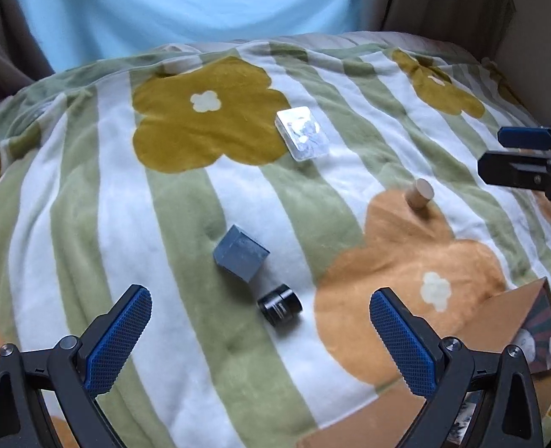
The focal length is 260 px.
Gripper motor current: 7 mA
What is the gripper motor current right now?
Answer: 7 mA
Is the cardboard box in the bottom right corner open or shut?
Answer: The cardboard box is open, with some things visible inside it.
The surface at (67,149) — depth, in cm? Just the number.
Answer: 29.3
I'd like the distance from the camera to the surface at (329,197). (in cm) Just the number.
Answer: 32.9
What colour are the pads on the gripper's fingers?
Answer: Dark blue
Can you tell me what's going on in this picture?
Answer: A gripper with padded fingers is held above a striped, flower-patterned cloth with a few small objects scattered on it and a box at the lower right.
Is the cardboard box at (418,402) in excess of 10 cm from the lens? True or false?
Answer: true
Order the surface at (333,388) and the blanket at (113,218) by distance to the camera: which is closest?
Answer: surface at (333,388)
